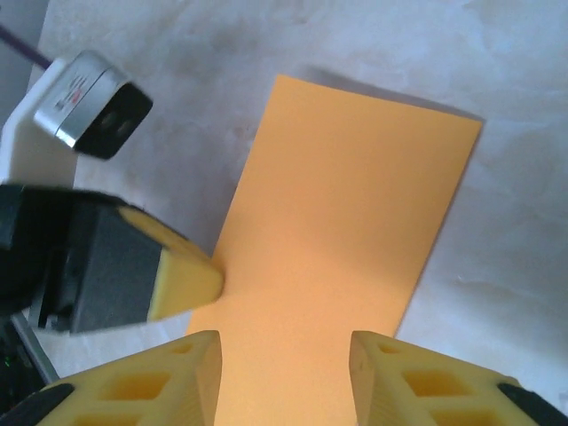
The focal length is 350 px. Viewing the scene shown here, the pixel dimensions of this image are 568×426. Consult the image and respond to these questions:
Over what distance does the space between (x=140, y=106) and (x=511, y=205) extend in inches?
6.92

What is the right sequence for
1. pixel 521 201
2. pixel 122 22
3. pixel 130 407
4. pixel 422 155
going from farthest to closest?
1. pixel 122 22
2. pixel 422 155
3. pixel 521 201
4. pixel 130 407

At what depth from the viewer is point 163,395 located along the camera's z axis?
0.061 metres

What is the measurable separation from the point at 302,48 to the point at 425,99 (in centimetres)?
8.5

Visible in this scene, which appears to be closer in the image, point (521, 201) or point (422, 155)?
point (521, 201)

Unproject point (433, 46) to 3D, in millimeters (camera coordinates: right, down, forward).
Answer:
(68, -78, 159)

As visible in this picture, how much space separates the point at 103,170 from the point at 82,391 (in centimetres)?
31.4

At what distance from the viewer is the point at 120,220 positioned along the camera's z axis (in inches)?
6.09

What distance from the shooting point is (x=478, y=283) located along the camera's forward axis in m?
0.137

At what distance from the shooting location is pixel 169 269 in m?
0.157

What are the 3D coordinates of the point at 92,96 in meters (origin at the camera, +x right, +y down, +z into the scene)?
(-0.086, -0.054, 0.155)

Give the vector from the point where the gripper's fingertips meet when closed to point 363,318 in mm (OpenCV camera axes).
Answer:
(36, 11, 66)

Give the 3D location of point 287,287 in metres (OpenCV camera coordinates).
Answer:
(0.002, 0.035, 0.175)

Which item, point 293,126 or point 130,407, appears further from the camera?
point 293,126

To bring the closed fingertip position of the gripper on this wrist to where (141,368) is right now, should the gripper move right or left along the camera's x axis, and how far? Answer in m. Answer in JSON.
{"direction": "left", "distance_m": 0.030}

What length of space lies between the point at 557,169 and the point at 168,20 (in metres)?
0.303

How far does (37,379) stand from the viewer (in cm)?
36.1

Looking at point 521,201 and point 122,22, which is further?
point 122,22

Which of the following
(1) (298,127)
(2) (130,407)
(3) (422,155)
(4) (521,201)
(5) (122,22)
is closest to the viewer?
(2) (130,407)

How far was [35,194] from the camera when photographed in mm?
138

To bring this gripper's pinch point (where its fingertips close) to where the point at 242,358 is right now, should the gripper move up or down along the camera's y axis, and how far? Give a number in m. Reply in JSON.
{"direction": "down", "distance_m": 0.038}

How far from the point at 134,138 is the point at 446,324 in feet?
0.923

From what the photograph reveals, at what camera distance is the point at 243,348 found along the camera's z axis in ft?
0.597

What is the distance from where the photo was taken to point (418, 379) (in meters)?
0.071

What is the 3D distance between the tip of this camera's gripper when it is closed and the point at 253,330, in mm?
92

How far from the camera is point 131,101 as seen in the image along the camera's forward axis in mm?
170

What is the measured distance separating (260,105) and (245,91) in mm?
18
